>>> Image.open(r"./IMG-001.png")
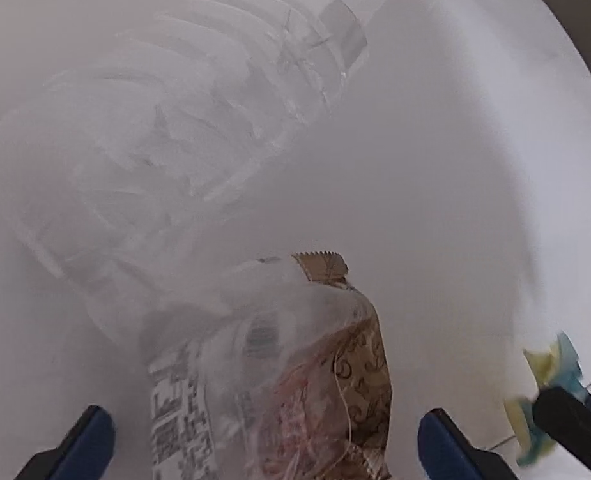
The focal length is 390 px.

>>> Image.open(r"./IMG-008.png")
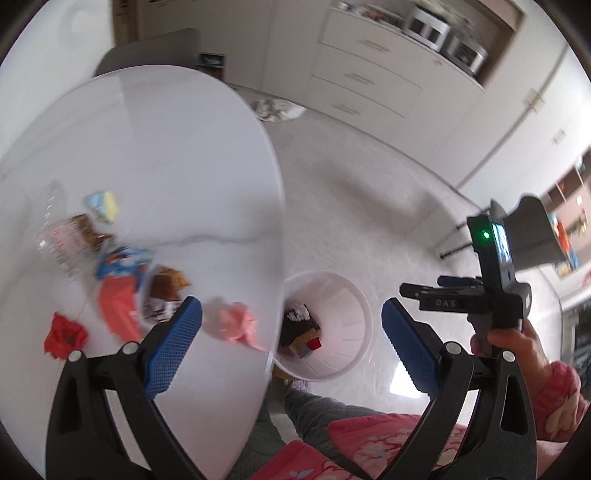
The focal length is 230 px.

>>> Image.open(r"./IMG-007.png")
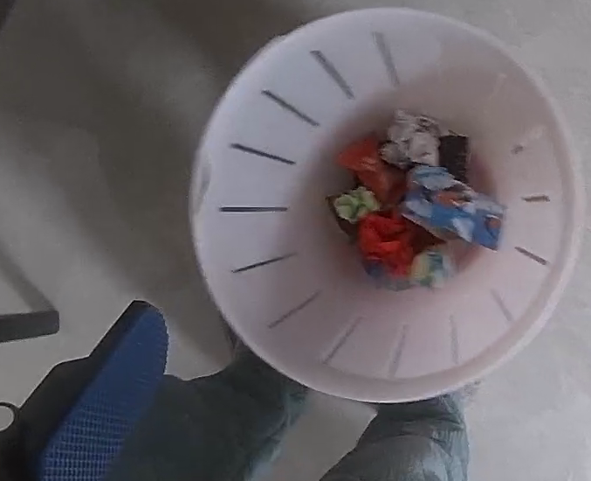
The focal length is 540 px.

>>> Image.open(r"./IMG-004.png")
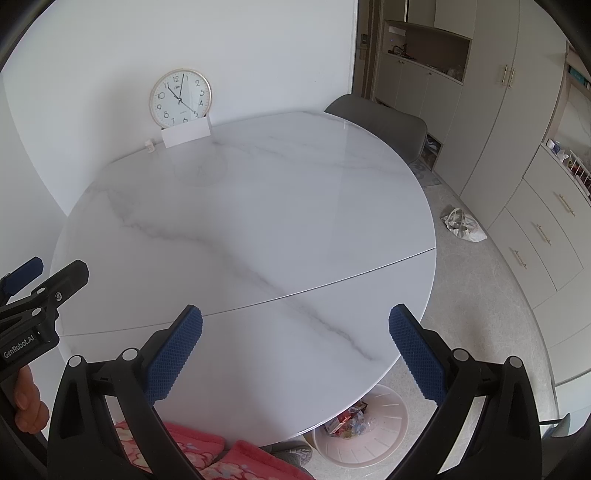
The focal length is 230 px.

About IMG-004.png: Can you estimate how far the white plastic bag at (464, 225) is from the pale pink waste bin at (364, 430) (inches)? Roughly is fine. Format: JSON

{"answer_in": 60}

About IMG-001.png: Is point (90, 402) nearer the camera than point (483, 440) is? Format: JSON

{"answer": true}

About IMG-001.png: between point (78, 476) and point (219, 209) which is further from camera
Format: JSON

{"answer": "point (219, 209)"}

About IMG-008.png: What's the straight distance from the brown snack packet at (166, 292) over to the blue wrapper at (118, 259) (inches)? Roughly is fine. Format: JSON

{"answer_in": 3}

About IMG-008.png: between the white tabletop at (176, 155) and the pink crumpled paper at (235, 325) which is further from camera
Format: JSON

{"answer": "white tabletop"}

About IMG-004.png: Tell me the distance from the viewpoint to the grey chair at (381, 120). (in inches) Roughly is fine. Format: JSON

{"answer_in": 31}

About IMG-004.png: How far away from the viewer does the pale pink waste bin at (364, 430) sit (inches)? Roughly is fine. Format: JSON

{"answer_in": 21}

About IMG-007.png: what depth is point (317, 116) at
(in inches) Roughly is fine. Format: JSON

{"answer_in": 17}

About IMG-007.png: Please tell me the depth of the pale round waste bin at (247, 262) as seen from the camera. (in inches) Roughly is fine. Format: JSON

{"answer_in": 15}

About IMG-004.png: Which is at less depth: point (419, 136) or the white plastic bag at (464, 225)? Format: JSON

{"answer": "point (419, 136)"}

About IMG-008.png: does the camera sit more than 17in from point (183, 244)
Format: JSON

{"answer": false}

